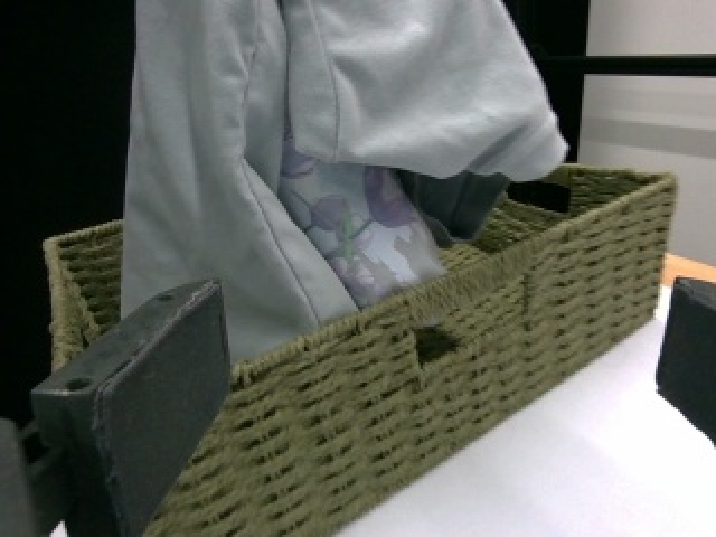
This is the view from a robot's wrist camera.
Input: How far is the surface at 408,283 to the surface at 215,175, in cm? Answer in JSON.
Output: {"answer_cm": 9.8}
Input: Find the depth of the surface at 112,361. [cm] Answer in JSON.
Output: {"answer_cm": 6.9}
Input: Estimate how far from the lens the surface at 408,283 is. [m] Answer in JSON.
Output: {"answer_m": 0.234}
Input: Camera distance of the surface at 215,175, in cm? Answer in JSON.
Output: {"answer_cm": 20.4}
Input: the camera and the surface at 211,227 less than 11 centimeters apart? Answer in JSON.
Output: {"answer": false}
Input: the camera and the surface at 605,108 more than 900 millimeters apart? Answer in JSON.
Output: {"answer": true}
